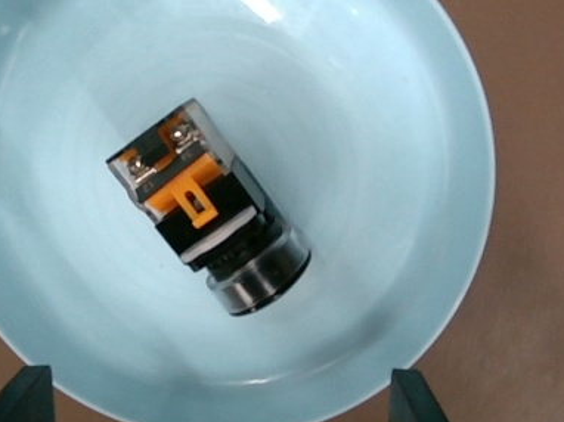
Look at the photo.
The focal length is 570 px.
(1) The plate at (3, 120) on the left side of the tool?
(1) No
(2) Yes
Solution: 2
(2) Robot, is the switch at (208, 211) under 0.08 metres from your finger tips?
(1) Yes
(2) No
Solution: 1
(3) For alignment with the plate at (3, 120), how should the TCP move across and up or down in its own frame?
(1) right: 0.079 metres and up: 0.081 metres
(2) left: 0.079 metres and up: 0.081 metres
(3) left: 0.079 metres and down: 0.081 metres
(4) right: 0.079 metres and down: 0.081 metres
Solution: 2
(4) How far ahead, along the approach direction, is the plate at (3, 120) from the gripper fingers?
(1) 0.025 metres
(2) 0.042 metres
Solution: 2
